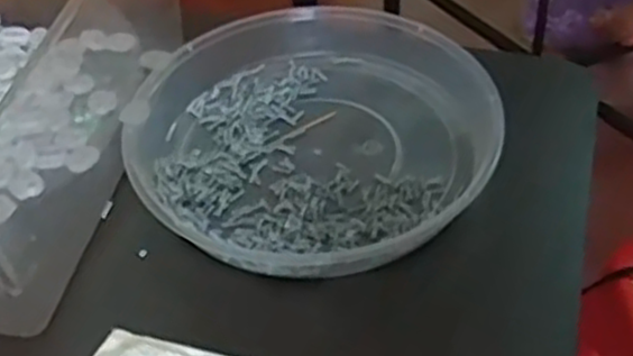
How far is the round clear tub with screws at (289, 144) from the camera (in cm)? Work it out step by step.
Opposite edges: (121, 142), (504, 142)
Actual size ≈ 24.8 cm
Size in pixels = 504 - 121 = 383 px
Focal length ≈ 820 px
Distance = focal length × actual size / size in pixels = 820 × 24.8 / 383 = 53.1 cm
